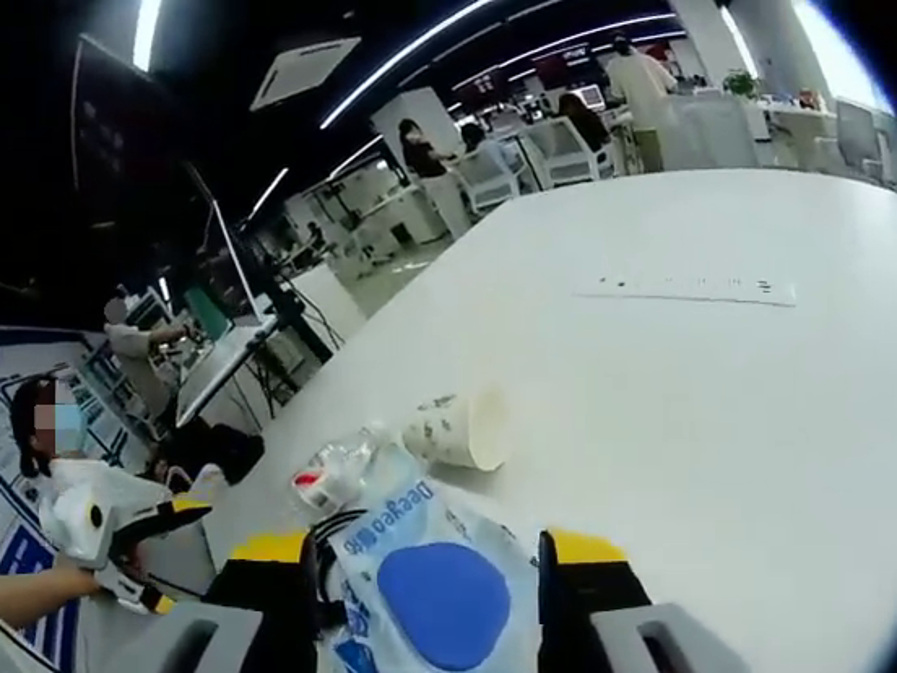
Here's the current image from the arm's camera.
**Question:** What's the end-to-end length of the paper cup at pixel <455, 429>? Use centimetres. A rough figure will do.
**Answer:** 9 cm

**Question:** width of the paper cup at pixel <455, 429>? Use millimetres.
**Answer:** 55 mm

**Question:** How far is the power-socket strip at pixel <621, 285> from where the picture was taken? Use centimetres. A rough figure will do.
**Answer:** 37 cm

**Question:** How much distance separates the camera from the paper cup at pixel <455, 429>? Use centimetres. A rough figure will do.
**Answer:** 26 cm

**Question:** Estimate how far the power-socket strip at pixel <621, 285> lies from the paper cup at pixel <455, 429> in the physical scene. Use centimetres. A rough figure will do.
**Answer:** 30 cm

